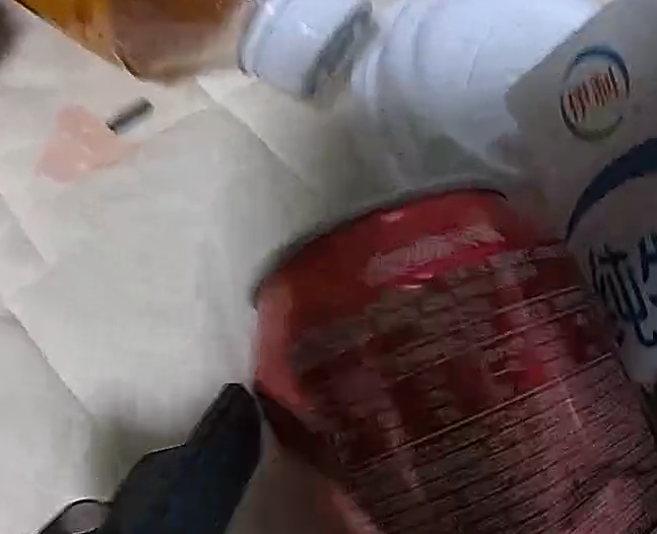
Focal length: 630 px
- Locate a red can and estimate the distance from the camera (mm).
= (513,481), 79mm
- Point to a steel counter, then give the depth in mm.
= Not in the image
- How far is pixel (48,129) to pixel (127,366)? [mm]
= 71
